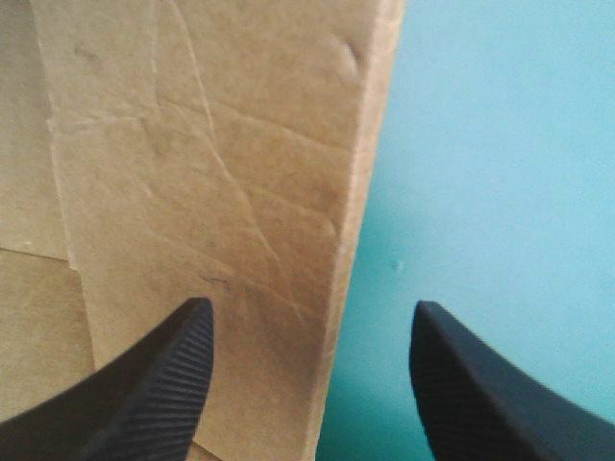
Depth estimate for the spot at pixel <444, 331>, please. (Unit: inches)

about 4.0 in

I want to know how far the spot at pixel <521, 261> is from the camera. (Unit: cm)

about 24.7 cm

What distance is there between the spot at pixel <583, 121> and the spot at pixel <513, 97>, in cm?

about 3.6 cm

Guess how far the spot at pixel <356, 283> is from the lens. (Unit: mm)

about 255 mm

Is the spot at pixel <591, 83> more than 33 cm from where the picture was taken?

no

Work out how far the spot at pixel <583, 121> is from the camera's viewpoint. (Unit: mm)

about 239 mm

